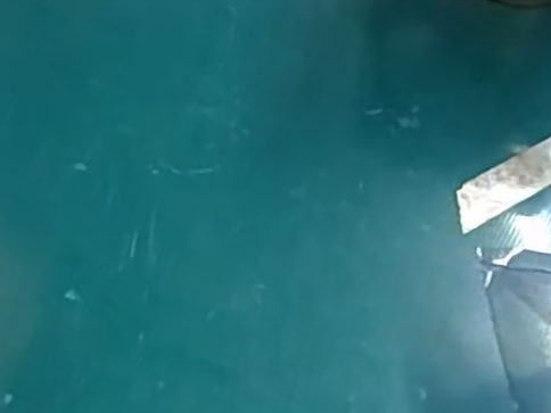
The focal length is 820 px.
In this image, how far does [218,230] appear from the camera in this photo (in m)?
0.306

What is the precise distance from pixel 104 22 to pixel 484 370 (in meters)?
0.233

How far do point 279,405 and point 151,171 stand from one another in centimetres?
10.6

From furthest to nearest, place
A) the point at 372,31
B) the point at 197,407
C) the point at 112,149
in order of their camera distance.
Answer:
the point at 372,31
the point at 112,149
the point at 197,407

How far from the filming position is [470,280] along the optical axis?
28.7cm

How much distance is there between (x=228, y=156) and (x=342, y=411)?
112mm

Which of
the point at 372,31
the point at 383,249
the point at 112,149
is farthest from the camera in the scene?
the point at 372,31

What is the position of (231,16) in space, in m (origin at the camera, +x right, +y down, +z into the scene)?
(-0.020, -0.088, 0.377)

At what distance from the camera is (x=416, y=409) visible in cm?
26.2

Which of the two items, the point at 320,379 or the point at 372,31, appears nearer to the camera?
the point at 320,379

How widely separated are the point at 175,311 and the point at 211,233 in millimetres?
33

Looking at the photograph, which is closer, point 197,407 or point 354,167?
point 197,407

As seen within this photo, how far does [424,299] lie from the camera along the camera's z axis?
285 mm

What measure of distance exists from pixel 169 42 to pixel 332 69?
7.6 cm

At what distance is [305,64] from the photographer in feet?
1.166

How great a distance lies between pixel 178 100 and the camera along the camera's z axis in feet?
1.126

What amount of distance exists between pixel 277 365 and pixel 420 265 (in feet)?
0.206

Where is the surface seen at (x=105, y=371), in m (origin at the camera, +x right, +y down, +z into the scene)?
(-0.056, 0.054, 0.275)

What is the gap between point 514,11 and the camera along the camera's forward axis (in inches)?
14.39

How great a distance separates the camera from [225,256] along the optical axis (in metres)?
0.300

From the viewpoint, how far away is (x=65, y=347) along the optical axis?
279 millimetres

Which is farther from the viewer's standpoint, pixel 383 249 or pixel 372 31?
pixel 372 31

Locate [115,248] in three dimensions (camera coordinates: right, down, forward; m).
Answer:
(-0.058, 0.015, 0.302)
